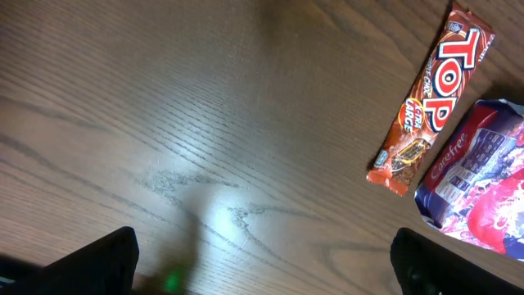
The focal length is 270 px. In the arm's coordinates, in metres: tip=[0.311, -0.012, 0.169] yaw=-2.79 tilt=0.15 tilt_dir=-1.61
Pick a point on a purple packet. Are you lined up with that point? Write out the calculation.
Purple packet: at (483, 180)
Spot straight below the gripper: (252, 125)
Gap right in the image ≈ 0.204 m
Gap up in the image ≈ -0.036 m
Image right, in the arm's axes = (cos(yaw), sin(yaw)) = (cos(-2.79), sin(-2.79)) = (-0.939, -0.344)
Image up, in the arm's axes = (-sin(yaw), cos(yaw)) = (0.344, -0.939)
Move = gap right * image right + gap up * image up = 0.204 * (-0.939, -0.344) + (-0.036) * (0.344, -0.939) = (-0.204, -0.036) m
Target = tip + move = (0.311, -0.012) + (-0.204, -0.036) = (0.107, -0.048) m
Length of the move = sqrt((-0.204)^2 + (-0.036)^2) = 0.207 m
Lined up (within 0.02 m)? 0.207 >= 0.02, so no
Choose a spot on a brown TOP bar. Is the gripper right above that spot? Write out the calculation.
Brown TOP bar: at (431, 101)
Spot straight below the gripper: (252, 125)
Gap right in the image ≈ 0.169 m
Gap up in the image ≈ 0.028 m
Image right, in the arm's axes = (cos(yaw), sin(yaw)) = (cos(-2.79), sin(-2.79)) = (-0.939, -0.344)
Image up, in the arm's axes = (-sin(yaw), cos(yaw)) = (0.344, -0.939)
Move = gap right * image right + gap up * image up = 0.169 * (-0.939, -0.344) + 0.028 * (0.344, -0.939) = (-0.149, -0.084) m
Target = tip + move = (0.311, -0.012) + (-0.149, -0.084) = (0.162, -0.096) m
Length of the move = sqrt((-0.149)^2 + (-0.084)^2) = 0.171 m
Lined up (within 0.02 m)? 0.171 >= 0.02, so no
